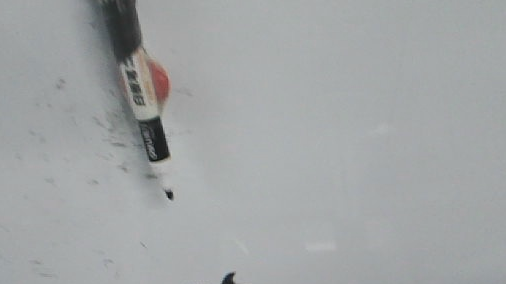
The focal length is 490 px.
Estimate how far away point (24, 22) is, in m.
0.29
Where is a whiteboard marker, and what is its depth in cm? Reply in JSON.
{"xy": [145, 81], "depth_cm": 28.7}
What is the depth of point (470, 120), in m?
0.35
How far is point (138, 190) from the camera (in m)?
0.35
